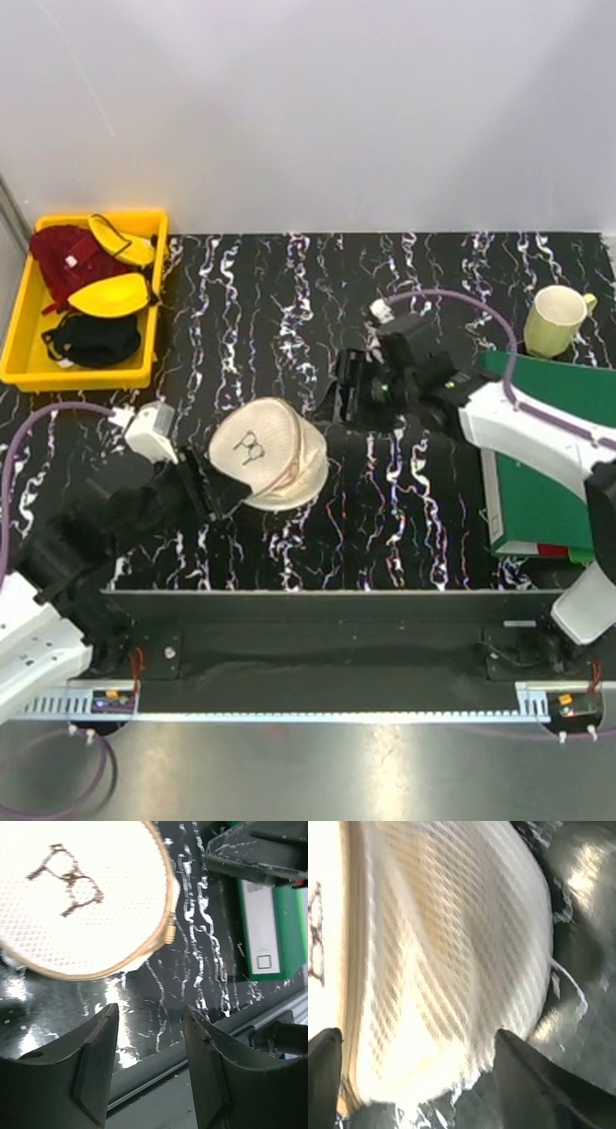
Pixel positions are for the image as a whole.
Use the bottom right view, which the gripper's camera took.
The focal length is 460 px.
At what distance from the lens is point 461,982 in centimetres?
19.3

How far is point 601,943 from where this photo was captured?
22.5 centimetres

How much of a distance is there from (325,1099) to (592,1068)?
0.160 meters

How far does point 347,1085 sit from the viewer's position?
19.6 cm

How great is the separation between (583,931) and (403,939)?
0.307 feet

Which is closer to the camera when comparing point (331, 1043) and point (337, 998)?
point (331, 1043)

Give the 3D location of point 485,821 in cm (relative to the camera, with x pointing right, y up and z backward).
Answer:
(1.1, 7.3, -22.0)

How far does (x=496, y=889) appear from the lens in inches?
8.34

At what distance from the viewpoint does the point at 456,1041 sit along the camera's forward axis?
0.628ft

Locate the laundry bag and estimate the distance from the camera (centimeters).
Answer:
[427, 939], 18.9 centimeters

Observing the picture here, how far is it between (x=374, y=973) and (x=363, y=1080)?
0.049 meters

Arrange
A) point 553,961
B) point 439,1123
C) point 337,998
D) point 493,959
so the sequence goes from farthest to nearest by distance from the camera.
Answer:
point 439,1123 > point 553,961 > point 493,959 > point 337,998

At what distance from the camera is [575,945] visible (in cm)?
23.2

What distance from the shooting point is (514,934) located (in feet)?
0.714

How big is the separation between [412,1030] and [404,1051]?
1.1 cm

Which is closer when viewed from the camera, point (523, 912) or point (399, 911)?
point (399, 911)

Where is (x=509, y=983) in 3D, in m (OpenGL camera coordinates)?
(0.022, -0.004, -0.219)

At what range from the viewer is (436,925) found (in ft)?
0.633
